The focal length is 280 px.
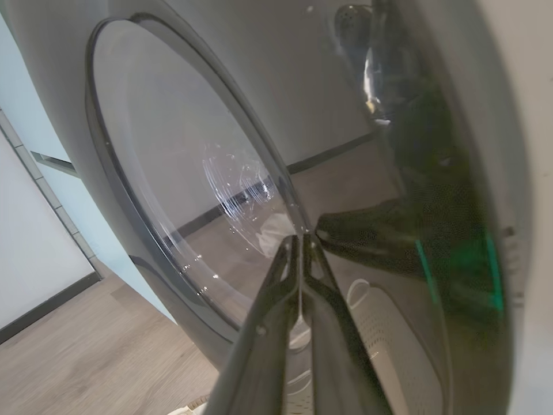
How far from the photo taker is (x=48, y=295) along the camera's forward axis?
945mm

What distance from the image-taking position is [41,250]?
0.904 meters

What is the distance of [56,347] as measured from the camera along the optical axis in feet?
2.547

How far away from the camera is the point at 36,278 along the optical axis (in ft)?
2.994

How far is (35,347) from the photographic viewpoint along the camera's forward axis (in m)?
0.794

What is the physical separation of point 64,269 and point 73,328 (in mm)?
231

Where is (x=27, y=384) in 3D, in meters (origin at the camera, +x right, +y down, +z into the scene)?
(-0.602, 0.426, 0.698)

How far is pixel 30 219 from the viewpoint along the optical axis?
86.7 cm

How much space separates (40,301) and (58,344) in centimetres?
23.1

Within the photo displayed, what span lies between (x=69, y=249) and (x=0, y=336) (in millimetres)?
302

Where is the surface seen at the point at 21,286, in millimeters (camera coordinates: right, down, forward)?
(-769, 237, 888)

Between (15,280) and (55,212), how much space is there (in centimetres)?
22.6

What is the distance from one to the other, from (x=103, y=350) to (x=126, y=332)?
0.062 m

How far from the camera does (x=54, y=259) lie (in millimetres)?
938

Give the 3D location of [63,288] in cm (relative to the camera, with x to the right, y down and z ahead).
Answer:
(-70.1, 26.8, 97.5)

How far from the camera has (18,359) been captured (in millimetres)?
771

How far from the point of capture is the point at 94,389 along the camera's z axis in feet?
2.116
